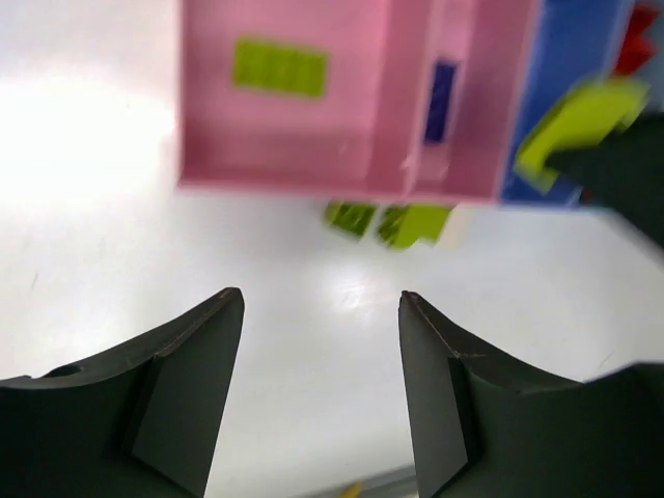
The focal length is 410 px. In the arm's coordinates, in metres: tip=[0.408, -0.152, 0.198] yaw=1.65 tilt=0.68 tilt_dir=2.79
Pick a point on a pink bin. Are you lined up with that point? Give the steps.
Pink bin: pixel (349, 144)
Going straight down, the gripper lands at: (248, 213)
Offset right in the image ≈ 0.081 m
Offset up in the image ≈ 0.052 m
Image right, in the arm's axes = (cos(yaw), sin(yaw)) = (cos(1.65), sin(1.65)) = (-0.079, 0.997)
Image up, in the arm's axes = (-sin(yaw), cos(yaw)) = (-0.997, -0.079)
Move = offset right × image right + offset up × image up = 0.081 × (-0.079, 0.997) + 0.052 × (-0.997, -0.079) = (-0.058, 0.077) m
Target = tip + move = (0.408, -0.152) + (-0.058, 0.077) = (0.350, -0.075) m
Distance to move = √((-0.058)² + 0.077²) = 0.096 m
Lined up (within 0.02 m)? 0.096 ≥ 0.02, so no
